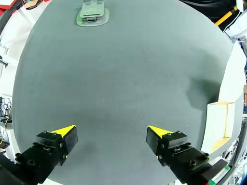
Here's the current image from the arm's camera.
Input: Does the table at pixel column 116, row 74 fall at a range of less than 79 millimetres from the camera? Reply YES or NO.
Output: NO
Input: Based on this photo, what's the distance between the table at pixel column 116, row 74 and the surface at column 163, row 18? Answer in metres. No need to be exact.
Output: They're about 0.23 metres apart.
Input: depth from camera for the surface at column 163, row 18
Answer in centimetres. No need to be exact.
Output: Depth: 23 centimetres.
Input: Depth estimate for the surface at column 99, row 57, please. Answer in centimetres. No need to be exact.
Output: It's 19 centimetres away.
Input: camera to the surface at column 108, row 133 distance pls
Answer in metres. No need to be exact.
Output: The camera is 0.18 metres from the surface at column 108, row 133.
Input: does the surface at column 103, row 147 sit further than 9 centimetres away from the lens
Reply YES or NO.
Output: YES
